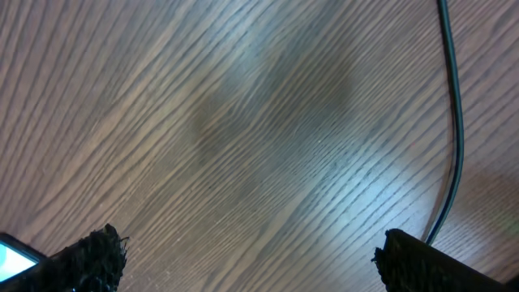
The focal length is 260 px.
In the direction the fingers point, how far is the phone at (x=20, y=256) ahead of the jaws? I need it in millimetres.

110 millimetres

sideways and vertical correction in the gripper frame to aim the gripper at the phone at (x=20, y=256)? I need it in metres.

0.227 metres to the left, then 0.131 metres down

